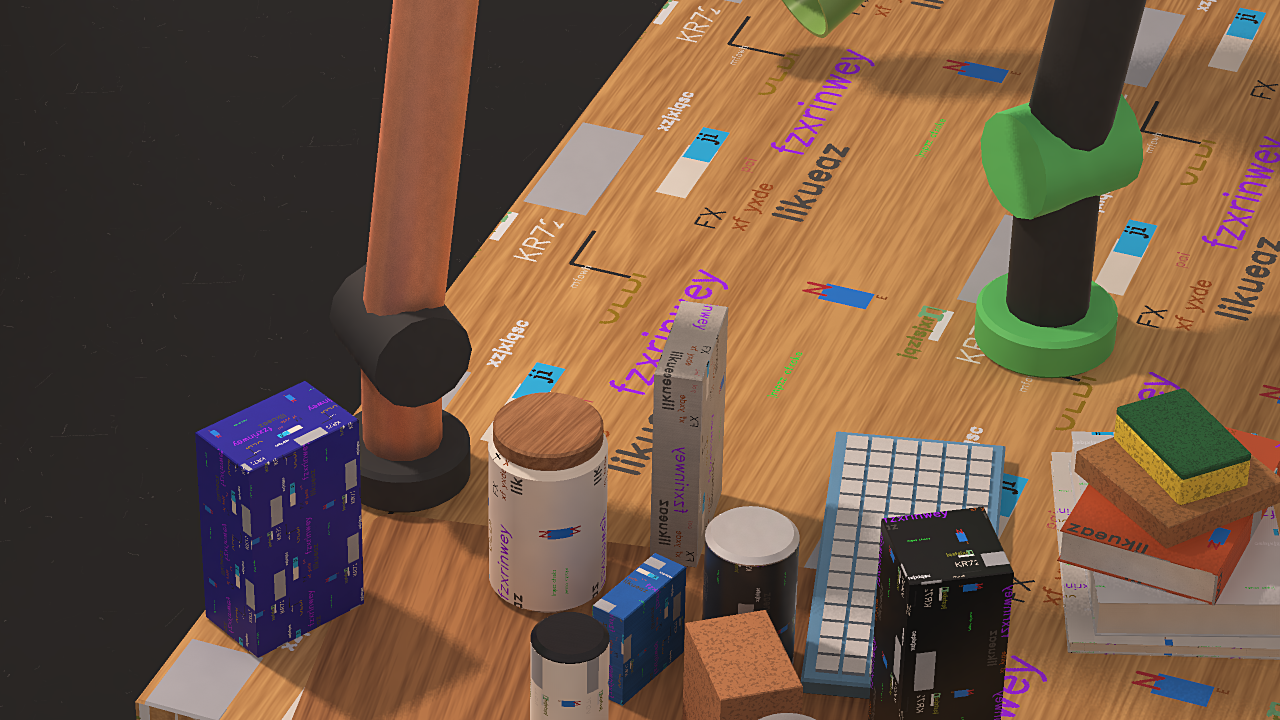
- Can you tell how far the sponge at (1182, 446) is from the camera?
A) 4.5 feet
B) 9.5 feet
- B)
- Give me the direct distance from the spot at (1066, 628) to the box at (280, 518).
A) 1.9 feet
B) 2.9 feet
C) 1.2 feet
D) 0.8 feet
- A)
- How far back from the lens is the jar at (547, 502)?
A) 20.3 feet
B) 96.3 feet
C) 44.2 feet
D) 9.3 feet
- D)
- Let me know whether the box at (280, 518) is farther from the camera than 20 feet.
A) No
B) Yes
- A)
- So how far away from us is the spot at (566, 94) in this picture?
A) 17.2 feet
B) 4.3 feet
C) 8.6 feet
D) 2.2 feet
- A)
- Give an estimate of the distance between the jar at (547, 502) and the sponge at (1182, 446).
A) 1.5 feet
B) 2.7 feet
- A)
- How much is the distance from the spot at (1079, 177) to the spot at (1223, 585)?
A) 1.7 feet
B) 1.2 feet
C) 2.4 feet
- B)
